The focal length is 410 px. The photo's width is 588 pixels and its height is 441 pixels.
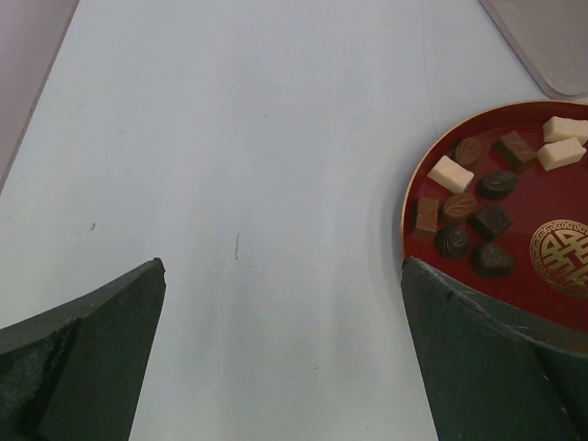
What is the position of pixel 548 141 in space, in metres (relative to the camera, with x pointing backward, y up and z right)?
(-0.397, 0.076, 0.247)

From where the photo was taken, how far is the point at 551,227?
0.362 meters

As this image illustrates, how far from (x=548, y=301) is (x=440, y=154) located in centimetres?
15.5

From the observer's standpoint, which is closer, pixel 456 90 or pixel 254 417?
pixel 254 417

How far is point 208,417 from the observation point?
1.015 feet

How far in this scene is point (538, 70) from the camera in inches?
17.37

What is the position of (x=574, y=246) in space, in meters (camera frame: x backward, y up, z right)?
(-0.354, -0.022, 0.243)

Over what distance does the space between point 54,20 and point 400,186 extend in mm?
492

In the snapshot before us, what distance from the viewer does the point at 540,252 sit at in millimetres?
353

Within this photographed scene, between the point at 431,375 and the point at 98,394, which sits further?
the point at 431,375

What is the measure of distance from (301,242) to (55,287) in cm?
22.1

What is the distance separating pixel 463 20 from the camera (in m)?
0.477

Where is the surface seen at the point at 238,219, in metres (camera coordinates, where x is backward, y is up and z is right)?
(-0.377, 0.001, -0.051)

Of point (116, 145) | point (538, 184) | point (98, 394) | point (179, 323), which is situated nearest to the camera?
point (98, 394)

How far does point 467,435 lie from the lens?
0.324 ft

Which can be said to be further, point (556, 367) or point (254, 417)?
point (254, 417)

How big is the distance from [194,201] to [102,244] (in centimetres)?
9.2

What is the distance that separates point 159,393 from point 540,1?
0.587m

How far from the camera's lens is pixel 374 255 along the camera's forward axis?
0.360 meters

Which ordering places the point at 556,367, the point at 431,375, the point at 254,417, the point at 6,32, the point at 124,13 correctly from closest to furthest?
the point at 556,367 < the point at 431,375 < the point at 254,417 < the point at 6,32 < the point at 124,13

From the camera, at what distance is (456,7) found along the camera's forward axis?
19.17 inches

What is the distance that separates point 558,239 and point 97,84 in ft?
1.610

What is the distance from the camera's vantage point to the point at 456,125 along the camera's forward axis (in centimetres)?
38.0
